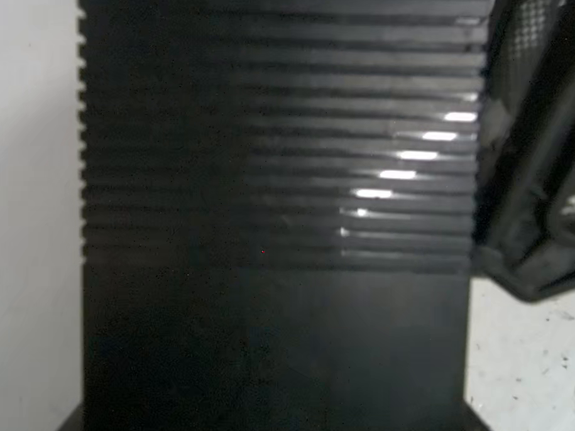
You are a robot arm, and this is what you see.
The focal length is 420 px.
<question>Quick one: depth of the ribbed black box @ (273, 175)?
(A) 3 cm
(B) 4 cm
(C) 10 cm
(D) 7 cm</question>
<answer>D</answer>
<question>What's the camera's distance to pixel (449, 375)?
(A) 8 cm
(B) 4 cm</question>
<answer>A</answer>
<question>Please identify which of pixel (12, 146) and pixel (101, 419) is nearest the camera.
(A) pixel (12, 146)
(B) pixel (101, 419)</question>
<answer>B</answer>
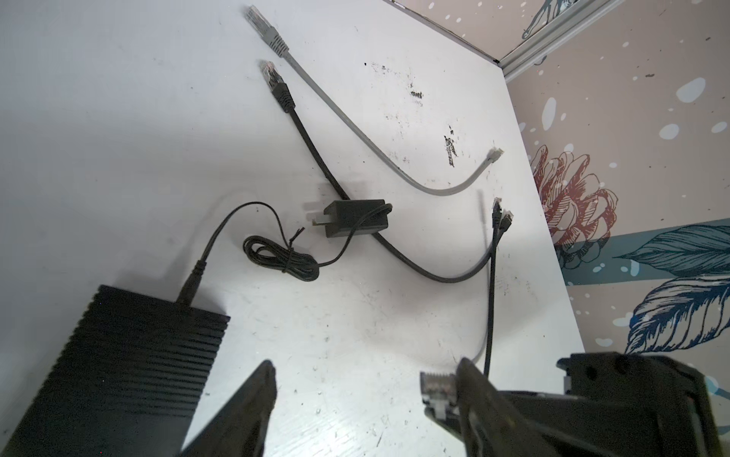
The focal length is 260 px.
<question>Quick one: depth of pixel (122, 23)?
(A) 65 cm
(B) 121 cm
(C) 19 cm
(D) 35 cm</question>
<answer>C</answer>
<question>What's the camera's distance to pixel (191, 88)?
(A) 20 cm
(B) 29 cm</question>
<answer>A</answer>
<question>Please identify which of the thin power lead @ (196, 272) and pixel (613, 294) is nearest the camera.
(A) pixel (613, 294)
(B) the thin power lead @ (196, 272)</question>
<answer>B</answer>
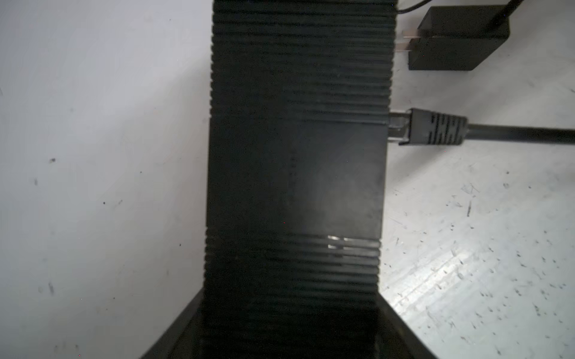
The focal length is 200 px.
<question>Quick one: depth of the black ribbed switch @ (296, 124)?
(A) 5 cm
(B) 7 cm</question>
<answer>B</answer>
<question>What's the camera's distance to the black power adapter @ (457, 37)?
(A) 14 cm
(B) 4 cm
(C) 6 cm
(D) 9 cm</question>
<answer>A</answer>
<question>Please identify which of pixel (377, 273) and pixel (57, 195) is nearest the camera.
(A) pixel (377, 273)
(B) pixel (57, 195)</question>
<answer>A</answer>
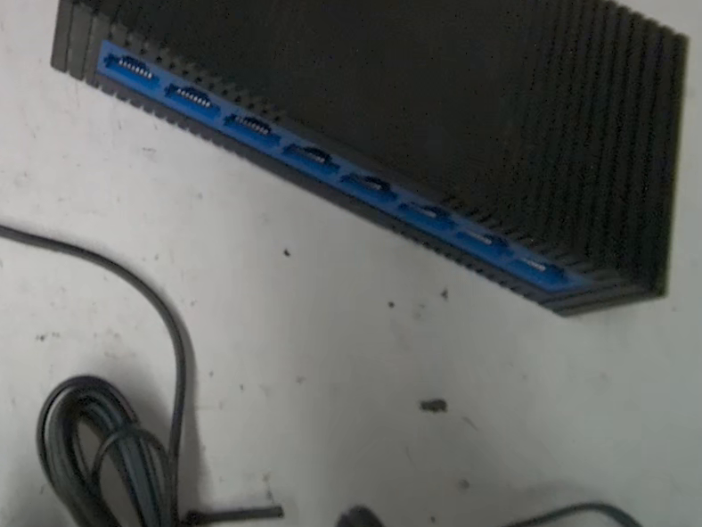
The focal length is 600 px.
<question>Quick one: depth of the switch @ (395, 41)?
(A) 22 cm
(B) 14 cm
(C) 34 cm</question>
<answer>B</answer>
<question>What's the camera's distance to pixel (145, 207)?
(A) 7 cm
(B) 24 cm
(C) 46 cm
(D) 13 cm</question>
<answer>D</answer>
